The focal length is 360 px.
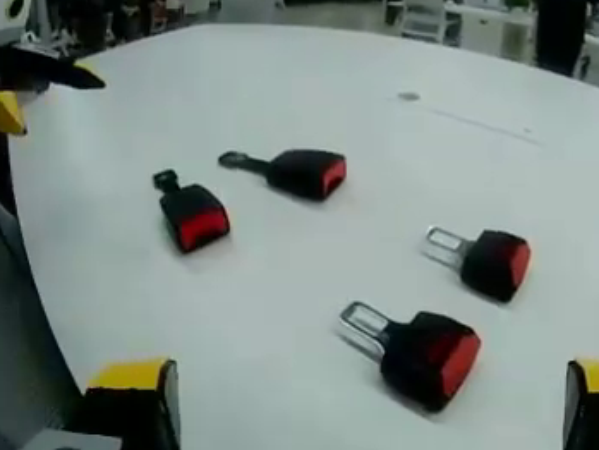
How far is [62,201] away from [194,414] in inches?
14.10

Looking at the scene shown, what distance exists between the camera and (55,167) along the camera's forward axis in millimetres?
497

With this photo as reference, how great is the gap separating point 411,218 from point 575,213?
7.96 inches

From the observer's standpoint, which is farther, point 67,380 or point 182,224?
point 182,224

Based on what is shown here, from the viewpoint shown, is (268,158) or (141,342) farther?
(268,158)

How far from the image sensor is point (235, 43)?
1188 mm

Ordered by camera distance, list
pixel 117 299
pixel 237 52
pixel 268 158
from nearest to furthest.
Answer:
pixel 117 299 → pixel 268 158 → pixel 237 52

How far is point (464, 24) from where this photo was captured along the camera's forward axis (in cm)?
250.7

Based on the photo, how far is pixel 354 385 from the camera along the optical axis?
8.22 inches

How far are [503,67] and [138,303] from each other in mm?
1101

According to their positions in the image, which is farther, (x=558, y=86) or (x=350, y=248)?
(x=558, y=86)

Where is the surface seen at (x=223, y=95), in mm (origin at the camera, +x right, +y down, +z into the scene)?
(-155, -251, 674)

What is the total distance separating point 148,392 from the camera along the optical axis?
0.239 feet

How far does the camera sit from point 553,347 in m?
0.20

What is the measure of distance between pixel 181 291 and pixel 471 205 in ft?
0.96

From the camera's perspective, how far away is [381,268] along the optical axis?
0.944 feet

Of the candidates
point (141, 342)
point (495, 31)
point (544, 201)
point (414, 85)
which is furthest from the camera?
point (495, 31)

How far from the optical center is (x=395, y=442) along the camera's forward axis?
17.5 cm

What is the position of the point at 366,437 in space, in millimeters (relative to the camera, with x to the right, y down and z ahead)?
(34, 122, 180)

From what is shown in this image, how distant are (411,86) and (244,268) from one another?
0.57 meters

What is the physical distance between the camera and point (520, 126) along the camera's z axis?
1.718ft

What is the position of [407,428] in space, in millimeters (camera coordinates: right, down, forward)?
(58, 119, 180)

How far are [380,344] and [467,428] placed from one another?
8.1 cm
